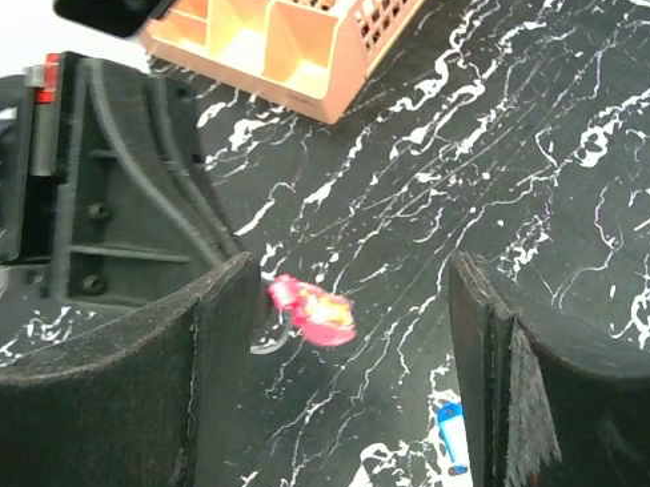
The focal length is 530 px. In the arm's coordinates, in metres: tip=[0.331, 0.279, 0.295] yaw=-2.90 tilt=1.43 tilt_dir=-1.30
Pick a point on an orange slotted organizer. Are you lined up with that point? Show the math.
Orange slotted organizer: pixel (299, 37)
Spot straight below the gripper: (448, 417)
Gap right in the image ≈ -0.121 m
Gap up in the image ≈ 0.370 m
Image right, in the arm's axes = (cos(yaw), sin(yaw)) = (cos(-2.90), sin(-2.90)) = (-0.971, -0.239)
Image up, in the arm's axes = (-sin(yaw), cos(yaw)) = (0.239, -0.971)
Move = gap right × image right + gap up × image up = -0.121 × (-0.971, -0.239) + 0.370 × (0.239, -0.971) = (0.206, -0.330) m
New position = tip + move = (0.331, 0.279) + (0.206, -0.330) = (0.537, -0.051) m
Length of the move = √(0.206² + (-0.330)²) = 0.389 m
Lined up (within 0.02 m)? 0.389 ≥ 0.02, so no
